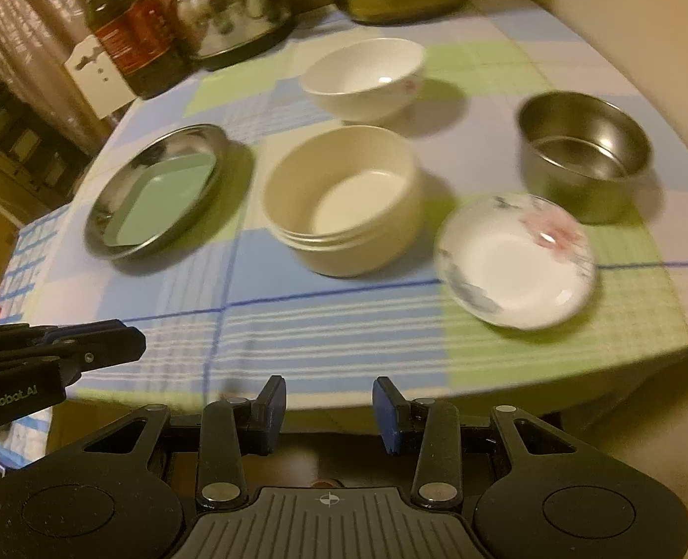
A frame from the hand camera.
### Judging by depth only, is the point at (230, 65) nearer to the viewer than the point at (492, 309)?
Nope

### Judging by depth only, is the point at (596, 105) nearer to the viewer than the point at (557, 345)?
Nope

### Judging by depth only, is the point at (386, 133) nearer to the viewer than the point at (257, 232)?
Yep

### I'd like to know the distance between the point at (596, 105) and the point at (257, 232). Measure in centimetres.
Roughly 32.8 cm in a straight line.

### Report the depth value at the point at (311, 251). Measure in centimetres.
Somewhere near 24.1 cm.

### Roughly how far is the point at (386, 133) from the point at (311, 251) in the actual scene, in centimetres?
It's about 11.2 cm.

